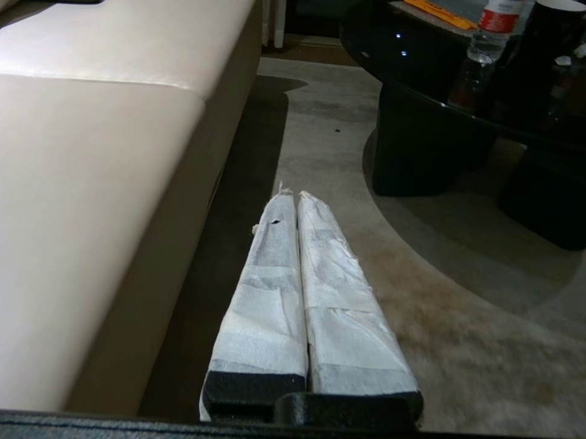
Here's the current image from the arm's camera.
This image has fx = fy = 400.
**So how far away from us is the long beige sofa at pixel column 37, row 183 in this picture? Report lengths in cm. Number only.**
44.3

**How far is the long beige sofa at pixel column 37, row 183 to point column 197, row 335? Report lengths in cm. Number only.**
47.9

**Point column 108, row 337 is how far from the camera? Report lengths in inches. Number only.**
14.3

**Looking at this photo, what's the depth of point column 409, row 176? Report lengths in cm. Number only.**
115.0

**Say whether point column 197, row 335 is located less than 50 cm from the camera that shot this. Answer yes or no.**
no

